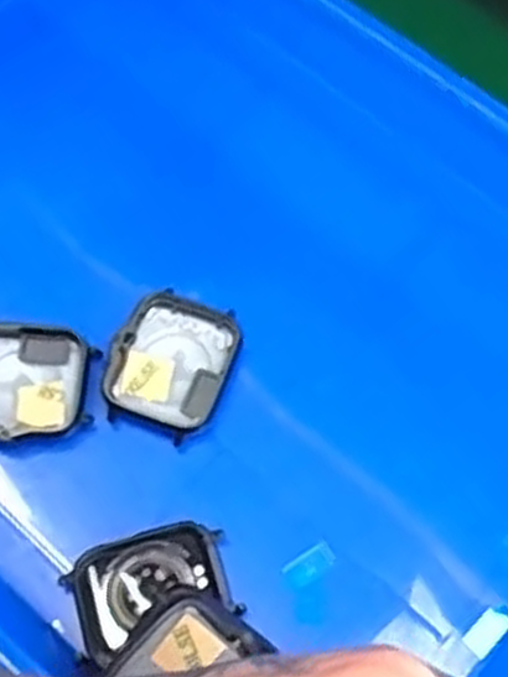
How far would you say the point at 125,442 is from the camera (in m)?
0.317

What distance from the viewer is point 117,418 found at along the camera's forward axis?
1.038 feet

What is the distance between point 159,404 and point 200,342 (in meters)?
0.026

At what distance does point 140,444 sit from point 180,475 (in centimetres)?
1.6

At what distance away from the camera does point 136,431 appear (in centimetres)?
31.7

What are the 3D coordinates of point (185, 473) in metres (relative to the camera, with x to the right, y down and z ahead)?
(-0.022, 0.043, 0.315)

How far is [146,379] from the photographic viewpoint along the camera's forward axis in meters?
0.322

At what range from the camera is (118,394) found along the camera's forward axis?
0.318 metres

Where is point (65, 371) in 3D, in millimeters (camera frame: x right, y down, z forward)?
(-62, 11, 321)

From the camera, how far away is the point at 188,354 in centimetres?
32.7

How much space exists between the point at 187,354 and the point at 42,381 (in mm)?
48

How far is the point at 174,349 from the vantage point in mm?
328

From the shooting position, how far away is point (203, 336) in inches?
12.88

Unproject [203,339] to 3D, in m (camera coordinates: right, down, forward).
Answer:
(-0.017, 0.000, 0.327)

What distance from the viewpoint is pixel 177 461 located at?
315 millimetres
